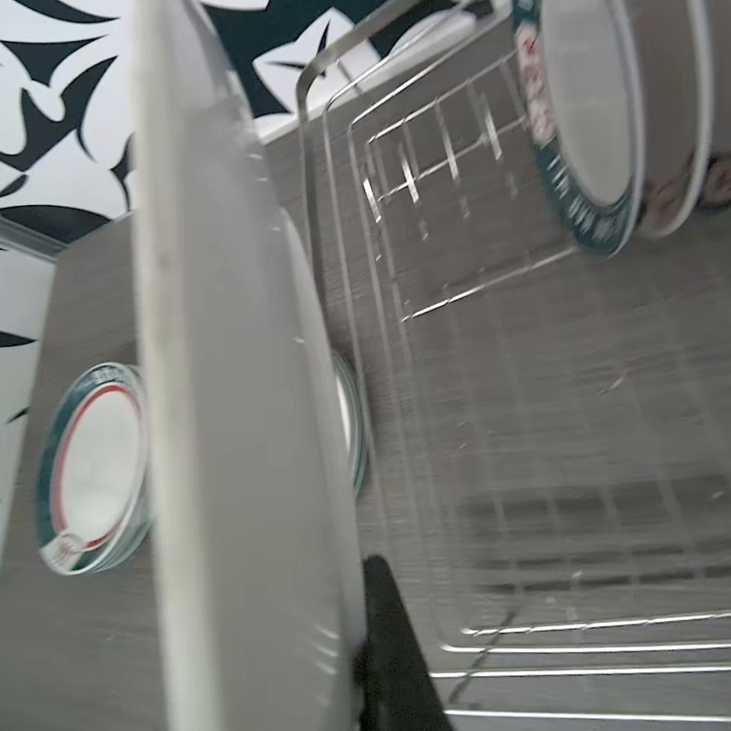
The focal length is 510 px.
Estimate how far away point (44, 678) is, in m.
0.557
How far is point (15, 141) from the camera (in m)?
0.664
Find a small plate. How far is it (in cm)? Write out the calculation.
Pixel: (93, 517)
Endpoints: (87, 370), (95, 570)
Span in the image = √((95 − 87)² + (570 − 370)²) = 200 px
Physical span ≈ 20.4 cm
Depth = focal length × physical span / span in the image = 510 × 20.4 / 200 = 52.0 cm
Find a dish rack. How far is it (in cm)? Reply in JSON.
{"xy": [726, 504], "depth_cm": 27.0}
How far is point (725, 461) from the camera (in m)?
0.276
